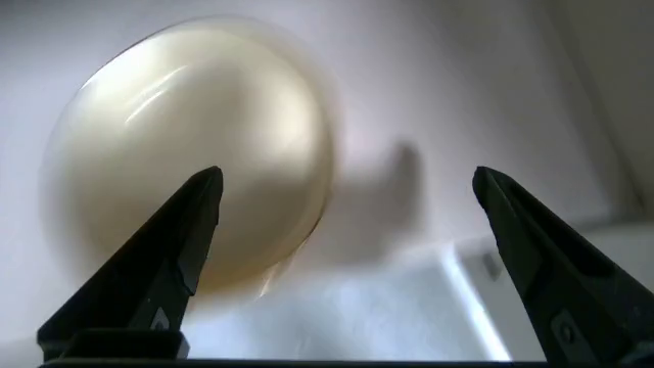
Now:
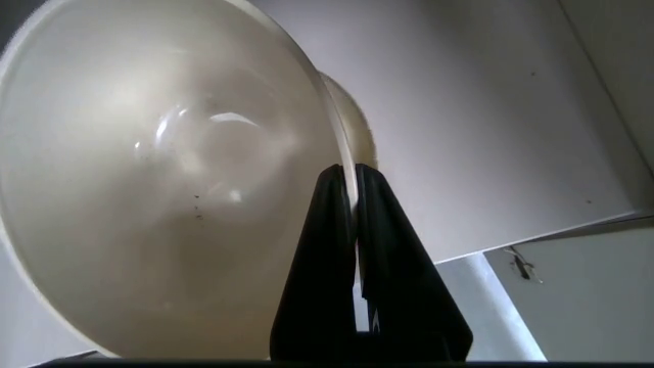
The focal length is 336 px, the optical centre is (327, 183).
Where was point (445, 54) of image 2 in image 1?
[428, 40]
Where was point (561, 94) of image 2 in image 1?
[545, 90]
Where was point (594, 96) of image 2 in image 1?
[578, 94]
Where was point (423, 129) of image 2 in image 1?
[402, 118]
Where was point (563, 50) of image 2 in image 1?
[549, 44]
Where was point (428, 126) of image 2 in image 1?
[407, 115]
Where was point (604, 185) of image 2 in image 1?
[584, 187]
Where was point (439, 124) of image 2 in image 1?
[419, 113]
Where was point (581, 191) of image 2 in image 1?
[561, 192]
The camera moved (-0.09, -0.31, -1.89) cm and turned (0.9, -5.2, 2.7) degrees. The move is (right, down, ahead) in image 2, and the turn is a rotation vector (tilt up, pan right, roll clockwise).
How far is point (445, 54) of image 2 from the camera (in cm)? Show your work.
Same point in image 1: (428, 40)
Lens distortion: small
Without the rotation = (428, 40) rotated by (-0.9, 5.2, -2.7) degrees = (454, 36)
Shift in y = 36 - 54 = -18 px
Pixels from centre = 36 - 183 = -147 px
Depth = (focal length · move down - pixels from centre · move ahead) / shift = (336 · (-0.31) - (-147) · (-1.89)) / (-18) = (-104.16 - 277.83) / (-18) = -381.99 / (-18) = 21.2 cm
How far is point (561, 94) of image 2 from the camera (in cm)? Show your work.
Same point in image 1: (545, 90)
Lens distortion: small
Without the rotation = (545, 90) rotated by (-0.9, 5.2, -2.7) degrees = (585, 78)
Shift in x = 585 - 561 = 24 px
Pixels from centre = 585 - 327 = 258 px
Depth = (focal length · move right - pixels from centre · move ahead) / shift = (336 · (-0.09) - 258 · (-1.89)) / 24 = (-30.24 - (-487.62)) / 24 = 457.38 / 24 = 19.1 cm
